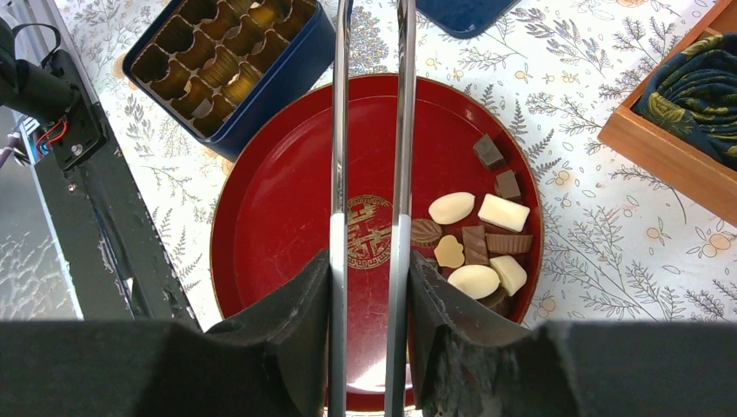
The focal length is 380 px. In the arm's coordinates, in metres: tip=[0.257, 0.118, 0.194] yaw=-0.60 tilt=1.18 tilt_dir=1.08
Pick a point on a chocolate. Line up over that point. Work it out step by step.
Chocolate: pixel (478, 238)
Where the gripper would land: (370, 258)
Gap right in the picture ≈ 0.044 m
Gap up in the picture ≈ 0.042 m
Picture right, in the arm's axes = (cos(yaw), sin(yaw)) = (cos(-0.60), sin(-0.60)) = (0.825, -0.565)
Picture up, in the arm's axes = (-sin(yaw), cos(yaw)) = (0.565, 0.825)
Move = gap right × picture right + gap up × picture up = 0.044 × (0.825, -0.565) + 0.042 × (0.565, 0.825) = (0.060, 0.010) m
Goal = tip + move = (0.257, 0.118) + (0.060, 0.010) = (0.317, 0.128) m
Length of the move = √(0.060² + 0.010²) = 0.061 m
Lined up to begin with (within 0.02 m)? 0.061 ≥ 0.02, so no
